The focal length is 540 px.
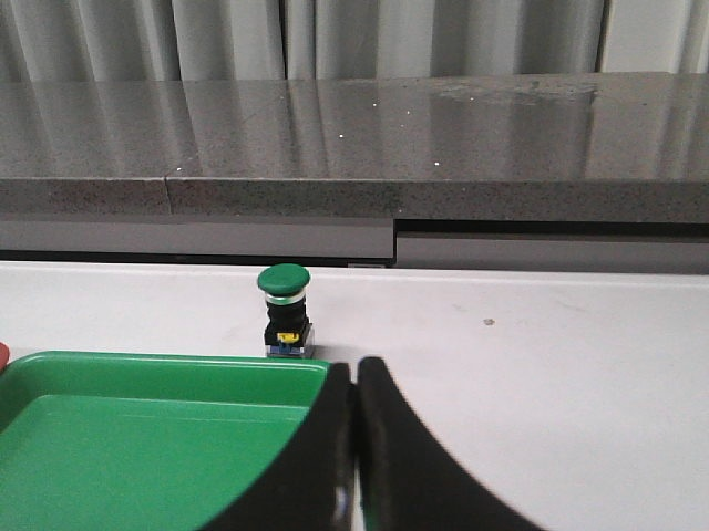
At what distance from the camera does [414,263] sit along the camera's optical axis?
0.56m

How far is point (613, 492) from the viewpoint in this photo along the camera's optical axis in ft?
1.02

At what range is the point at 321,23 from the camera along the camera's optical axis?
100.8 centimetres

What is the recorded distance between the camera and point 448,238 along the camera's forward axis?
544 millimetres

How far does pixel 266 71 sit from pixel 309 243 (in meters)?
0.57

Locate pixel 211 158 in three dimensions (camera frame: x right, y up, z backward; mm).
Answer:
(-152, 102, -594)

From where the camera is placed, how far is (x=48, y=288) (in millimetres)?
549

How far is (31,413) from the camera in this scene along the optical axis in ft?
1.25

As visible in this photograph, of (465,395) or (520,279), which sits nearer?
(465,395)

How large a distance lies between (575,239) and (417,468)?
0.50m

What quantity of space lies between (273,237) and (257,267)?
36mm

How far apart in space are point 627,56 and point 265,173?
32.79 inches

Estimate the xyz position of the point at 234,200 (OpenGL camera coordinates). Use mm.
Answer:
(-114, 51, -534)

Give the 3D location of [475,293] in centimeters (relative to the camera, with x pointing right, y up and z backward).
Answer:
(11.6, -3.8, -50.9)

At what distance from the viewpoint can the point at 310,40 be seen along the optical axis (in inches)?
40.51

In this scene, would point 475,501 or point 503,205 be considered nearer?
point 475,501

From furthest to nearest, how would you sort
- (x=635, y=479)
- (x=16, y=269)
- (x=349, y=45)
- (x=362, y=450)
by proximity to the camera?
(x=349, y=45), (x=16, y=269), (x=635, y=479), (x=362, y=450)

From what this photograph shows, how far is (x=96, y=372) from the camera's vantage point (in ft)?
1.29

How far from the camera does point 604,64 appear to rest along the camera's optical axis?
105.2 cm

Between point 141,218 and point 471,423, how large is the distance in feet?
1.27

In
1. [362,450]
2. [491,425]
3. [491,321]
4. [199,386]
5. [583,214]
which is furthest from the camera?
[583,214]

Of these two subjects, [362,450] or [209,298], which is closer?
[362,450]

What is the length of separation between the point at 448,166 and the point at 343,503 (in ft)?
1.64
